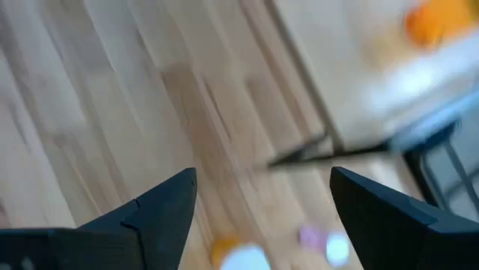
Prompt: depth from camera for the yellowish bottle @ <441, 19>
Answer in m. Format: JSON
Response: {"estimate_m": 0.184}

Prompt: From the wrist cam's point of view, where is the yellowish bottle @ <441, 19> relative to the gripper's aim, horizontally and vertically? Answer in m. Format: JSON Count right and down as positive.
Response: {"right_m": 0.142, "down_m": -0.074}

